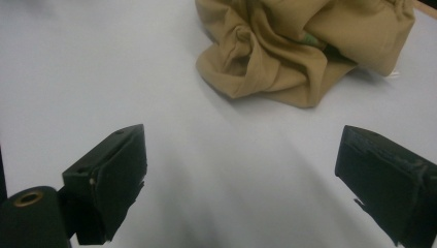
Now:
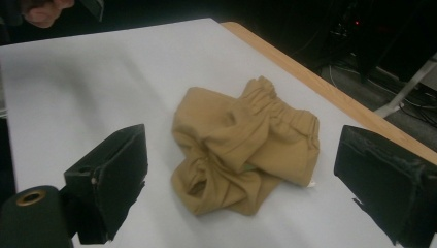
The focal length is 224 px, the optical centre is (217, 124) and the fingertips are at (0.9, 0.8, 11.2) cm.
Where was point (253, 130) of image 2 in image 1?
out of view
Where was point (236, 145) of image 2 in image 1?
out of view
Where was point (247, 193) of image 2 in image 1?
[309, 72]
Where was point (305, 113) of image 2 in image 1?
out of view
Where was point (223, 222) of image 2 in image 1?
[270, 114]
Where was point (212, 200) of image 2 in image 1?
[261, 75]
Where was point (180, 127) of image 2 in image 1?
out of view
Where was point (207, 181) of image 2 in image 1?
[253, 49]
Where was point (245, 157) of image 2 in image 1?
[313, 9]
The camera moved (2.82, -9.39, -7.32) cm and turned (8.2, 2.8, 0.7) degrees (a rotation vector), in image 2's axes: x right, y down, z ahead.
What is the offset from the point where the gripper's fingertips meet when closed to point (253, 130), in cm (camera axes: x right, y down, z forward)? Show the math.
Same point in image 1: out of view, so can't triangulate
Estimated depth ≈ 25.2 cm
Right of the camera = (x - centre x) · depth / focal length = (253 - 217) · 25.2 / 224 = 4.0 cm
Down from the camera = (y - centre y) · depth / focal length = (130 - 124) · 25.2 / 224 = 0.7 cm
Offset = (right, down, depth) - fingertips = (4.0, 0.7, 25.2) - (0.9, 0.8, 11.2) = (3.1, -0.1, 14.0) cm
Between the fingers? no
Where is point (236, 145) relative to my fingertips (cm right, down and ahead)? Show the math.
Same point in image 1: out of view, so can't triangulate
Estimated depth ≈ 24.2 cm
Right of the camera = (x - centre x) · depth / focal length = (236 - 217) · 24.2 / 224 = 2.1 cm
Down from the camera = (y - centre y) · depth / focal length = (145 - 124) · 24.2 / 224 = 2.3 cm
Offset = (right, down, depth) - fingertips = (2.1, 2.3, 24.2) - (0.9, 0.8, 11.2) = (1.2, 1.5, 13.0) cm
Between the fingers? no
